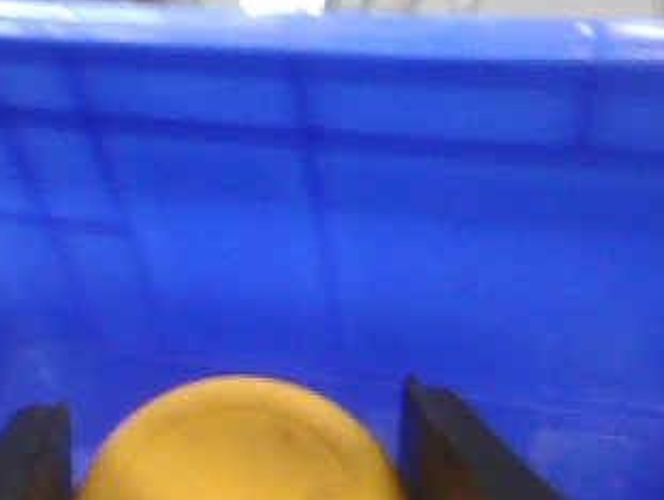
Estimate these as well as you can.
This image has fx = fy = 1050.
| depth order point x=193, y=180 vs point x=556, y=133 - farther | point x=193, y=180 |
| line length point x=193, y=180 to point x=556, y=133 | 10.4 centimeters |
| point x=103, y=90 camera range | 28.4 centimeters |
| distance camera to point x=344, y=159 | 28.6 centimeters |
